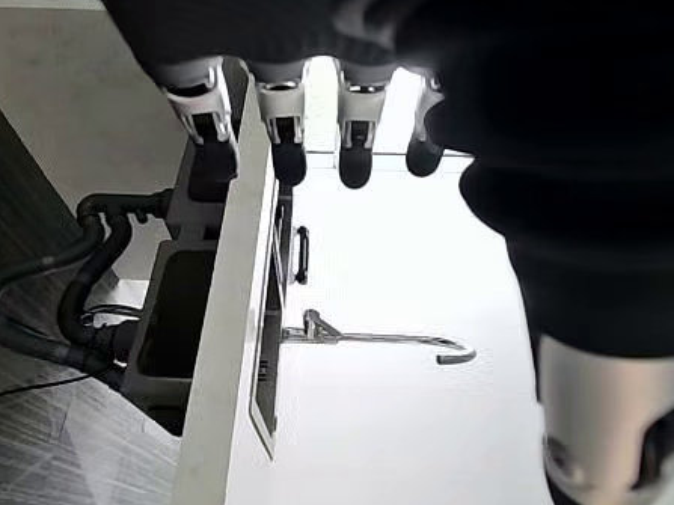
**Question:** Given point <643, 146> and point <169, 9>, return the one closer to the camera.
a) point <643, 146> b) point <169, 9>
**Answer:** a)

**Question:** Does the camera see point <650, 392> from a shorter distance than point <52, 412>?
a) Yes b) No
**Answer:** a)

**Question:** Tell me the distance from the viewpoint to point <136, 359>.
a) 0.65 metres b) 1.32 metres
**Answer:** a)

